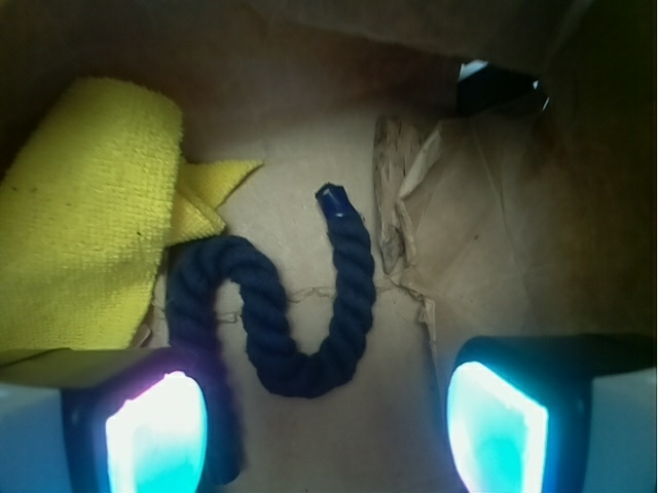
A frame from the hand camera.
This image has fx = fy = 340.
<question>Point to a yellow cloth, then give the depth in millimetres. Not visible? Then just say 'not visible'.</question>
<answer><87, 231>, 113 millimeters</answer>
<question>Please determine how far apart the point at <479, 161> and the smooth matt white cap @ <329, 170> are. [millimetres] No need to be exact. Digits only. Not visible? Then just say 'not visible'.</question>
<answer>not visible</answer>
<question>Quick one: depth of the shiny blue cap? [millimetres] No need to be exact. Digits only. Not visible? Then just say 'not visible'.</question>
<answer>146</answer>
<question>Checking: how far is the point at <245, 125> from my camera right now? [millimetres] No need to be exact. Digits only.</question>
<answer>146</answer>
